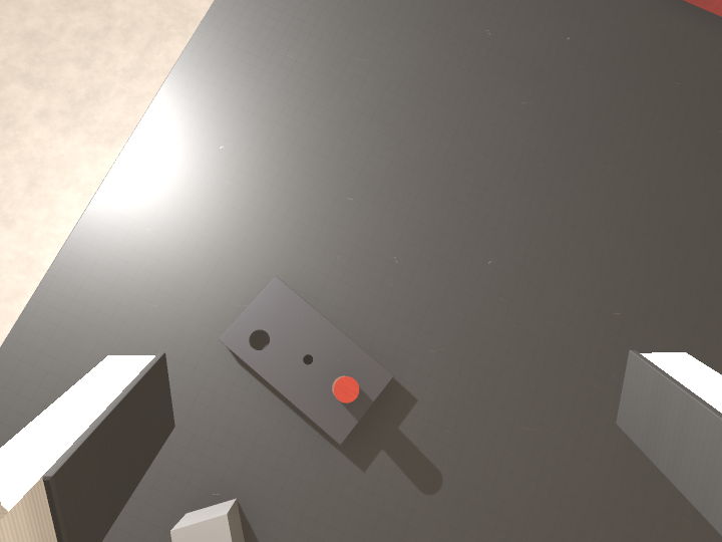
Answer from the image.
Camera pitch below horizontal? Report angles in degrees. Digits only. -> 76
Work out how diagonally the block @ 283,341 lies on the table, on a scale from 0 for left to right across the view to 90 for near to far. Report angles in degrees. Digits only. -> 39
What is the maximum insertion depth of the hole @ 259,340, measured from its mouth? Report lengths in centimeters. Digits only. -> 1.2
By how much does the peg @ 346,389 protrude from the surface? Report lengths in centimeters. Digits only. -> 4.3
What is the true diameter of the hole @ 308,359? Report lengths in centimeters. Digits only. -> 1.1
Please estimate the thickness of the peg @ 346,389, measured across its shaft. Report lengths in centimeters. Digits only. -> 2.5
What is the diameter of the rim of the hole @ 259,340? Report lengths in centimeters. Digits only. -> 2.2
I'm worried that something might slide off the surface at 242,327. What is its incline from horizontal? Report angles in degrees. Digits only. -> 0
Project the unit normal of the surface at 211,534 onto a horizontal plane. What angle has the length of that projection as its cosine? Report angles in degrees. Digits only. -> 90
